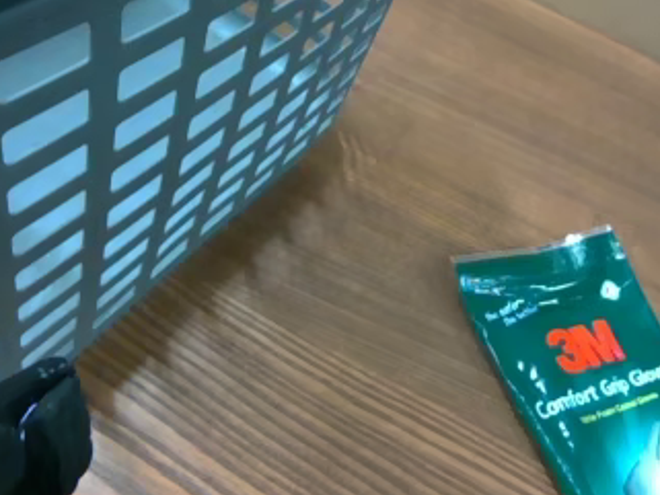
Input: If the gripper moved right, as seen from its wrist camera, would that carry it toward the packet located at 607,401?
Options: yes | no
Output: yes
Input: Does hugging the right side of the frame give more or less clearance from the grey basket located at 101,85 than hugging the left side?
Options: more | less
Output: more
Input: Sliding the packet located at 607,401 straight sideways out of the frame, which way is the longer trip, left or right?
Options: right | left
Output: left
